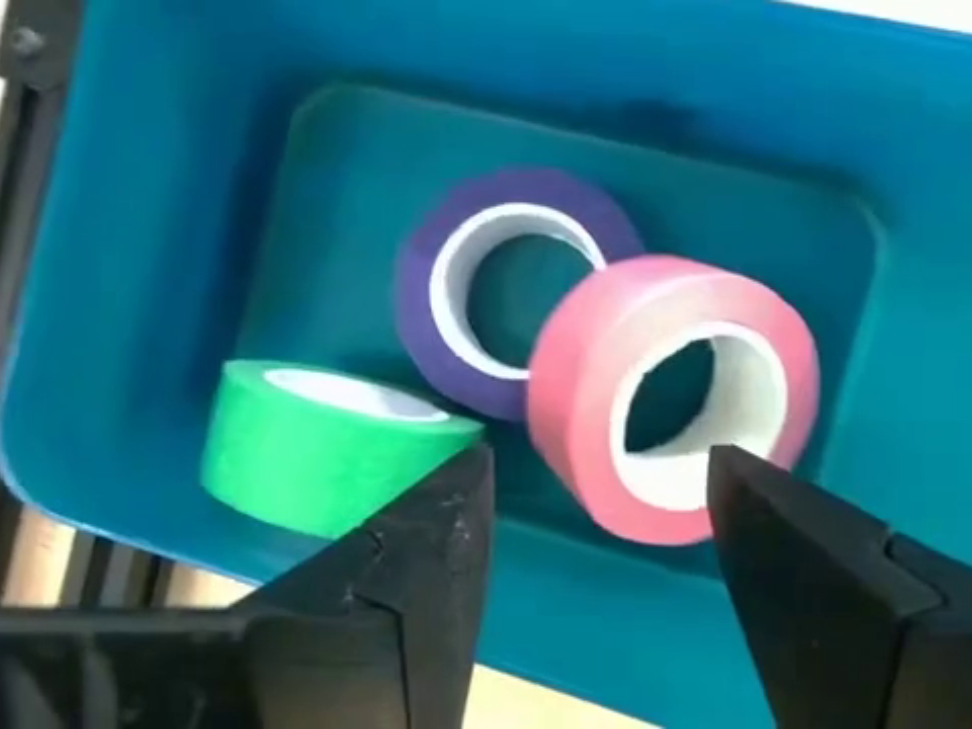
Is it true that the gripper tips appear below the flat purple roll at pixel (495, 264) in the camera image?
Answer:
Yes.
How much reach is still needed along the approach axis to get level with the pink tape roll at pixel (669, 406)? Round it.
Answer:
7 cm along the approach axis.
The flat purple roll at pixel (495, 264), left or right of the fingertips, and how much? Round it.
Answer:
Probably 2 cm left.
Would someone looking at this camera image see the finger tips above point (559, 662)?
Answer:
Yes.
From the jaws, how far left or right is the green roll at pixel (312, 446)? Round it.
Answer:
6 cm left to line up with the green roll at pixel (312, 446).
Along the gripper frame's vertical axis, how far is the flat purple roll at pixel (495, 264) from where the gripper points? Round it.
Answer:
For the arm to point straight at the flat purple roll at pixel (495, 264), its up/down shift in the tool frame is 2 cm up.
